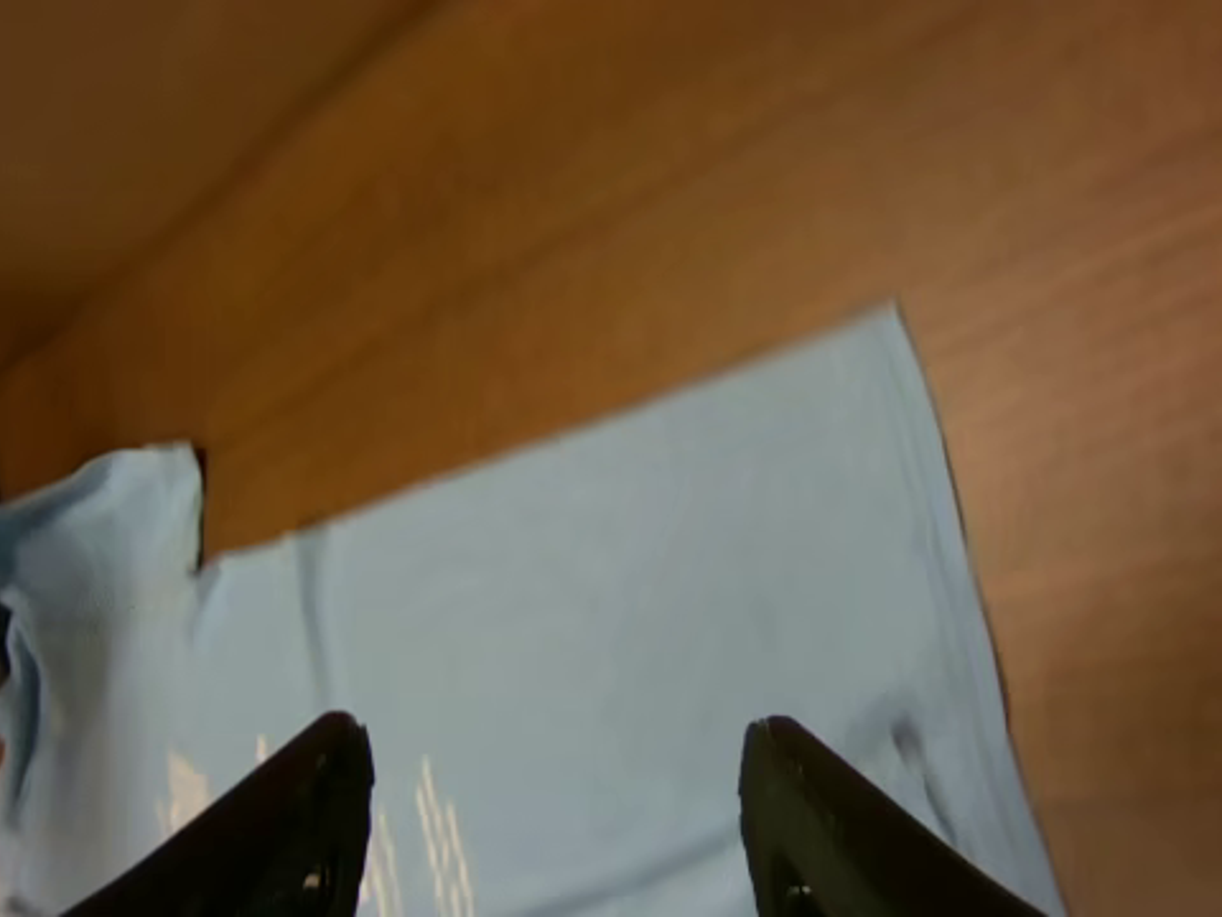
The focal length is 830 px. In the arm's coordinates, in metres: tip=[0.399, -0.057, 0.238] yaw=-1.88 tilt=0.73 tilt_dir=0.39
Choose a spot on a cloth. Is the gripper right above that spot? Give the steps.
Cloth: at (688, 574)
Going straight down, the gripper lands at: (886, 611)
Gap right in the image ≈ -0.079 m
Gap up in the image ≈ 0.013 m
Image right, in the arm's axes = (cos(yaw), sin(yaw)) = (cos(-1.88), sin(-1.88)) = (-0.304, -0.953)
Image up, in the arm's axes = (-sin(yaw), cos(yaw)) = (0.953, -0.304)
Move = gap right · image right + gap up · image up = -0.079 · (-0.304, -0.953) + 0.013 · (0.953, -0.304) = (0.036, 0.071) m
Goal = tip + move = (0.399, -0.057) + (0.036, 0.071) = (0.435, 0.014) m
Length of the move = √(0.036² + 0.071²) = 0.080 m
Lined up (within 0.02 m)? 0.080 ≥ 0.02, so no
